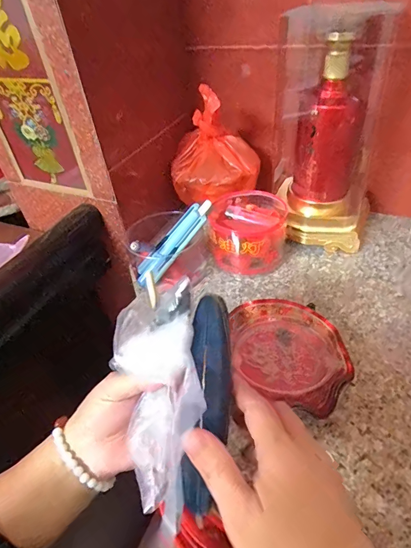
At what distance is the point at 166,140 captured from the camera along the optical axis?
0.635 metres

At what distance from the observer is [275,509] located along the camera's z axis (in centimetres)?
20.5

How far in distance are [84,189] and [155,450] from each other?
1.337ft

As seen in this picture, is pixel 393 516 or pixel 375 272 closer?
pixel 393 516

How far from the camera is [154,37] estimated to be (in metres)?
0.555

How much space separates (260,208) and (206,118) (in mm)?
158

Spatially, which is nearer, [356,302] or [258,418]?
[258,418]

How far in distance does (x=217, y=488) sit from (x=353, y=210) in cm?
44.9

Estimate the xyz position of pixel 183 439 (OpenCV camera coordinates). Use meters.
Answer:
(-0.014, 0.108, 0.242)

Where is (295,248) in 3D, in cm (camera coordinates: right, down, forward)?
(14.3, -4.0, 58.9)

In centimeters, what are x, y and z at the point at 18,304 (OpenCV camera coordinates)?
(-23.5, 3.9, 46.5)

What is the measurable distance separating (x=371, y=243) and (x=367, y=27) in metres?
0.289

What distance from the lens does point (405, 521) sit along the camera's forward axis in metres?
0.310

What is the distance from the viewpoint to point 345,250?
0.567 metres

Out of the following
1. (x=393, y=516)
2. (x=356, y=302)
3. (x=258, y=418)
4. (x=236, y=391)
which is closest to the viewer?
(x=258, y=418)

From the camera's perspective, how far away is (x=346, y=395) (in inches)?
15.65

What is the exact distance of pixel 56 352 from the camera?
0.544 metres

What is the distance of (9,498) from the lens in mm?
292

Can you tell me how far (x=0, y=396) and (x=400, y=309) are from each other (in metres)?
0.524

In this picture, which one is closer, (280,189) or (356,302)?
(356,302)

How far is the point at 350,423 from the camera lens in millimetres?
376

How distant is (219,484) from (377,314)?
33.8cm

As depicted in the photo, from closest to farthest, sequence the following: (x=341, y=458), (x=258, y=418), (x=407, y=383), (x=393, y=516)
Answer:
(x=258, y=418) → (x=393, y=516) → (x=341, y=458) → (x=407, y=383)
